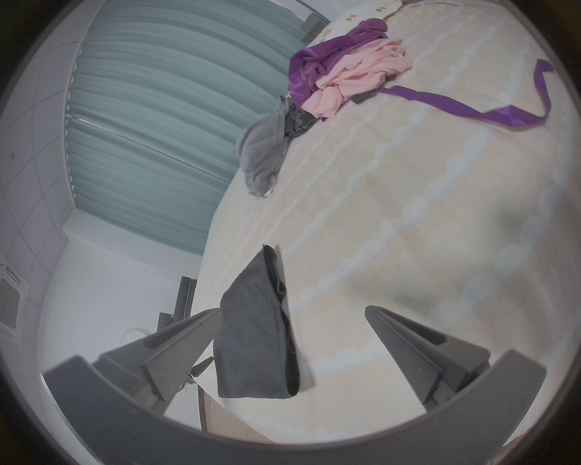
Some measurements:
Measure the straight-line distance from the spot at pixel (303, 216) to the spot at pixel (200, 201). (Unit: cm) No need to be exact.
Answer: 196
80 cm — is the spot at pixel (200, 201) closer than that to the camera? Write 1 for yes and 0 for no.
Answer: 0
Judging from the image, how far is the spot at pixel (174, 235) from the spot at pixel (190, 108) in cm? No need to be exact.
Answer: 185
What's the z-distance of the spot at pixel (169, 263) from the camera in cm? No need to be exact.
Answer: 212
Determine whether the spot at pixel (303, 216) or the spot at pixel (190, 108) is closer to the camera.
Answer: spot at pixel (303, 216)
